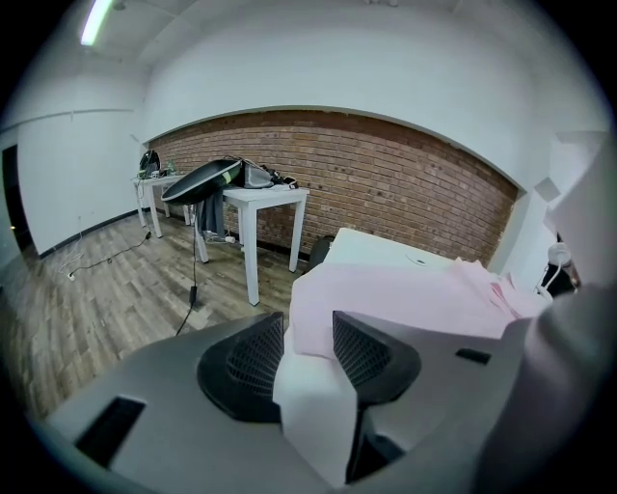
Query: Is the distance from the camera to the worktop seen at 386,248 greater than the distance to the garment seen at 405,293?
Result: Yes.
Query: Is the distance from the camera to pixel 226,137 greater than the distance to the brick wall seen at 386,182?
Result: Yes.
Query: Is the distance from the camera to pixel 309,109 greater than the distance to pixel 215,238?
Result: No.
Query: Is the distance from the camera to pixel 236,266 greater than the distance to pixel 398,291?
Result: Yes.
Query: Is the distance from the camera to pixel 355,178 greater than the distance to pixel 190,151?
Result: No.
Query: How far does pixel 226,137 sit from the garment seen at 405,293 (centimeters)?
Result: 187.7 cm.
